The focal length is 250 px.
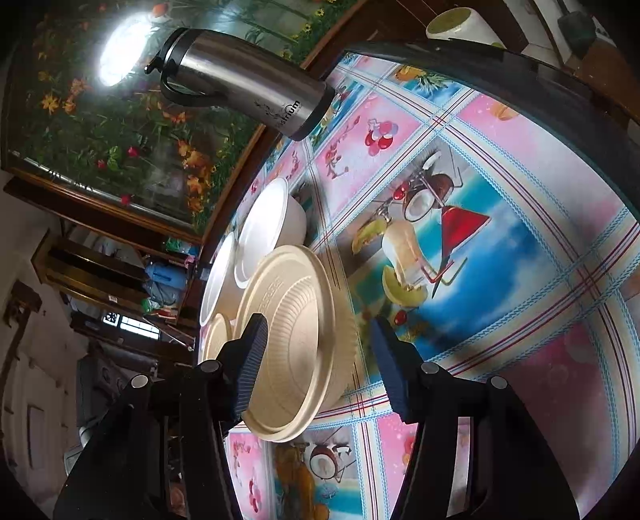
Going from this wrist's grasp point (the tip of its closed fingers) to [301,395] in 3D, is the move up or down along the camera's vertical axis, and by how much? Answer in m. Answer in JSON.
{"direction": "down", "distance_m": 0.071}

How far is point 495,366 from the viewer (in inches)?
3.21

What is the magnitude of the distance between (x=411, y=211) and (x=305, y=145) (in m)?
0.28

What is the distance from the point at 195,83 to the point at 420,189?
1.228ft

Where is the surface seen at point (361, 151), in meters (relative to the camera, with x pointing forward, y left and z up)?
(0.226, -0.045, 0.110)

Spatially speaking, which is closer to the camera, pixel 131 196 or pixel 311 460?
pixel 311 460

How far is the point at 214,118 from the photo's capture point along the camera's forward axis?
103.4 centimetres

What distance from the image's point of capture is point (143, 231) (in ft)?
4.86

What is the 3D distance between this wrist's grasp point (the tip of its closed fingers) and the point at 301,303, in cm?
8.8

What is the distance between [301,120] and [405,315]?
1.143 ft

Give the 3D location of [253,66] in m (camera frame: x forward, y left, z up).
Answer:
(0.277, 0.095, 0.294)

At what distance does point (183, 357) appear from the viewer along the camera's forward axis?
10.739ft

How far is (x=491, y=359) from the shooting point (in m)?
0.09

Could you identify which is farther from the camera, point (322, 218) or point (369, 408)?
point (322, 218)

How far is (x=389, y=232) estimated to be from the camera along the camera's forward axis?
16.6 cm

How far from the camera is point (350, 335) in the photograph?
0.449 ft

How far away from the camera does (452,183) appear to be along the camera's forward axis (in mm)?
130

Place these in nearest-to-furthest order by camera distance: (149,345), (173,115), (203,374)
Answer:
(203,374), (173,115), (149,345)

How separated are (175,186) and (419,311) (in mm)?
1540

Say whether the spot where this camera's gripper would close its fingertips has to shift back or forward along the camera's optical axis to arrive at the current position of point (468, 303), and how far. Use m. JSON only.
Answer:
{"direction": "back", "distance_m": 0.025}

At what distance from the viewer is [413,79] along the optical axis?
0.608 ft

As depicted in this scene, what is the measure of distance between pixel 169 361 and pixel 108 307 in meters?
1.81

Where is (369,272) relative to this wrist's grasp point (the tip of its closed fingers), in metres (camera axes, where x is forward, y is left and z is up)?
(0.042, -0.036, 0.029)

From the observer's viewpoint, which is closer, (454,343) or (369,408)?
(454,343)

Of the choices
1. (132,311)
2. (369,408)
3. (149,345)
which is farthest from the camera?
(149,345)

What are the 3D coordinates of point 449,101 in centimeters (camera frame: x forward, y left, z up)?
(14.2, -10.4, 12.5)

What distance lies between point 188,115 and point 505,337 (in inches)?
54.87
